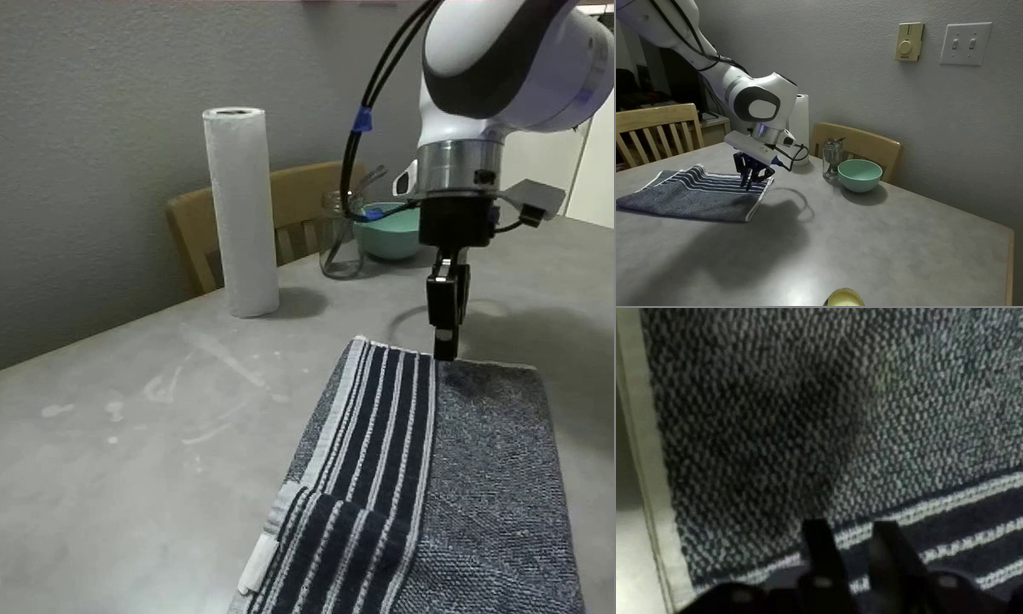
Query: Please tell me the depth of the pale hem at pixel (639, 384) as seen from the camera.
Result: 6.6 in
Query: Checking: how far is the surface at (938, 518) from my camera right now?
Result: 9.3 in
Query: I'm wondering how far the pale hem at pixel (639, 384) is from the surface at (670, 521).
Result: 1.7 in
Query: How far back from the lens is the surface at (786, 374)?
Result: 7.5 in
Query: Are the camera and the surface at (718, 547) separated by more than 10 in? Answer yes or no.
Result: no
Query: Looking at this photo, would you say the surface at (670, 521) is nearer to the camera than the surface at (844, 468)? Answer yes or no.
Result: yes
